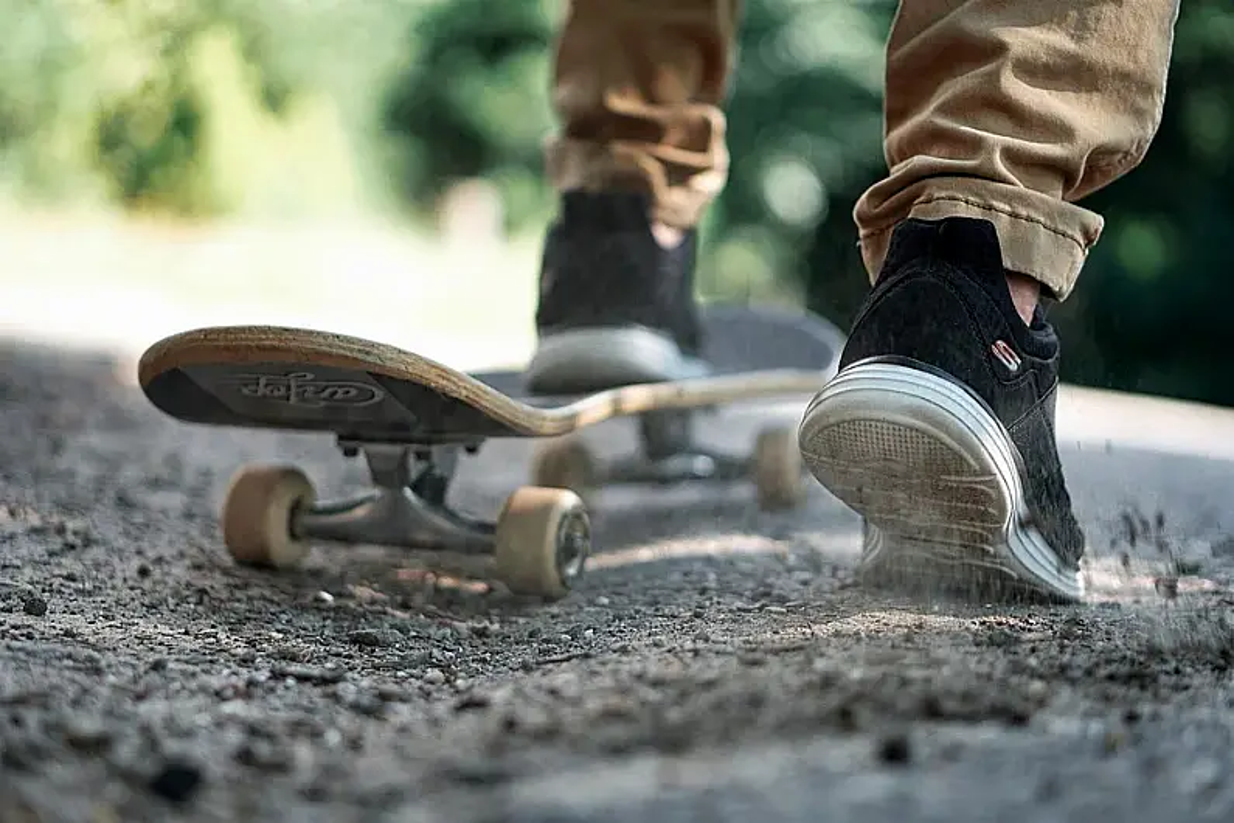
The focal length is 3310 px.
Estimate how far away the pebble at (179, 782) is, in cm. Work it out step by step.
Edges: (148, 782), (203, 782)
Actual size: about 2.1 cm
Size in the image = 203 - 148 = 55 px
Distance from the camera = focal length * actual size / size in the image = 3310 * 2.1 / 55 = 126.4 cm
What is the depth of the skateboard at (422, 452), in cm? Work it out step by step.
Edges: (150, 404), (799, 453)
Actual size: about 32.6 cm
Size in the image = sqrt((799 - 150)^2 + (453 - 404)^2) = 651 px
Distance from the camera = focal length * actual size / size in the image = 3310 * 32.6 / 651 = 165.8 cm
